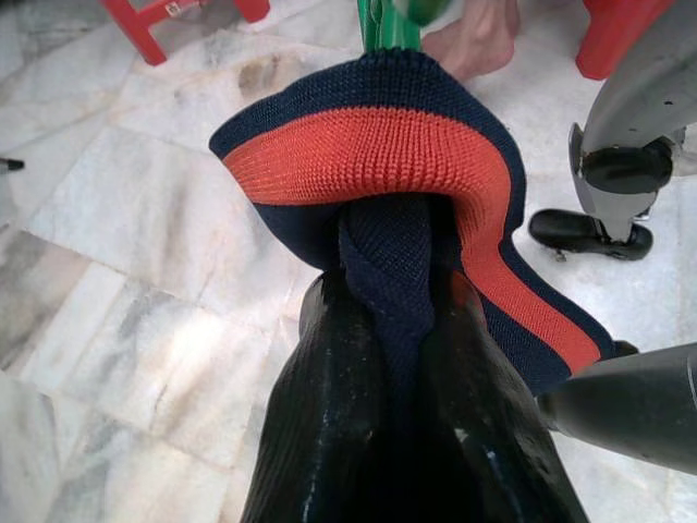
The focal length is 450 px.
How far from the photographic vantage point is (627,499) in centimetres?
65.8

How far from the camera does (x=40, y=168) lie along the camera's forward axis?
3.489 feet

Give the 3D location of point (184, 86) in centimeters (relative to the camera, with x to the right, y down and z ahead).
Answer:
(-39.2, -40.3, 102.1)

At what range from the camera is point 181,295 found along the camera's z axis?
35.61 inches

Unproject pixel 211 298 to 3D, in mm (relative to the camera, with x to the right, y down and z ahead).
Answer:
(-284, 78, 887)

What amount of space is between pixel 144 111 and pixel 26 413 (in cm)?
71.4

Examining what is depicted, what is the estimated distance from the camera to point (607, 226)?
65.7cm

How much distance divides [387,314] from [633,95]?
39.0 cm

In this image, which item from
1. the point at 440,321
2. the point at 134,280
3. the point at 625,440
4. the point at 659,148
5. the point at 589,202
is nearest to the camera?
the point at 440,321

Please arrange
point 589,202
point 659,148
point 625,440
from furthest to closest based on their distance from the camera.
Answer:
point 589,202 > point 659,148 > point 625,440

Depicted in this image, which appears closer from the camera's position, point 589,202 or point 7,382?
point 589,202

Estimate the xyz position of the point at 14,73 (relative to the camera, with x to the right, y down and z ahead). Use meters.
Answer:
(-0.887, -0.488, 1.150)

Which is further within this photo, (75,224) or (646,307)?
(75,224)

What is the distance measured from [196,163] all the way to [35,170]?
1.449 feet

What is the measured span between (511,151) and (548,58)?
0.950 m

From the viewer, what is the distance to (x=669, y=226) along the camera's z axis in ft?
2.437

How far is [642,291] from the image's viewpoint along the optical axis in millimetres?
731

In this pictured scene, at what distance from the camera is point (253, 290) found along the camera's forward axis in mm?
869

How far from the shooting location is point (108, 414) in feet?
2.910

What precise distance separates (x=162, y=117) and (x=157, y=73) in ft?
0.399

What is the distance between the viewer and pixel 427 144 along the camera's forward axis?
0.063m

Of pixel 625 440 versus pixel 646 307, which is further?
pixel 646 307

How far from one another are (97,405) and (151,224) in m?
0.391
